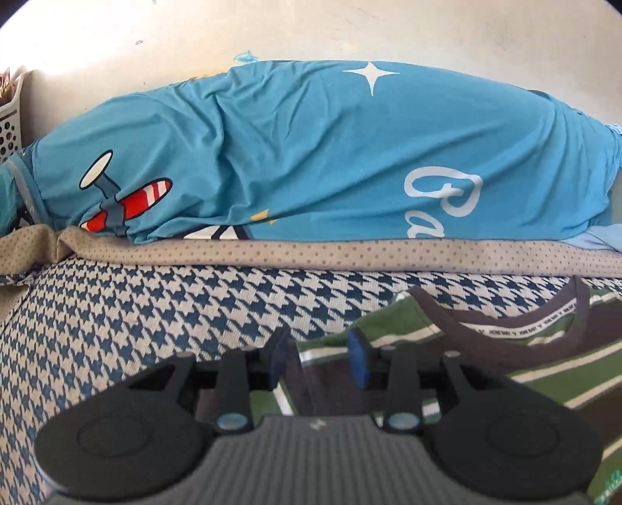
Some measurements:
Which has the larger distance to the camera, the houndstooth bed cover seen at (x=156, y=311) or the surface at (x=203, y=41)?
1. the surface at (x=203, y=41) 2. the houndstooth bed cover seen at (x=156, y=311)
1
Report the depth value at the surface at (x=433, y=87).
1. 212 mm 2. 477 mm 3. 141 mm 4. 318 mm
1
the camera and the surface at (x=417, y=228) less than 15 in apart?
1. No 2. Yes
2
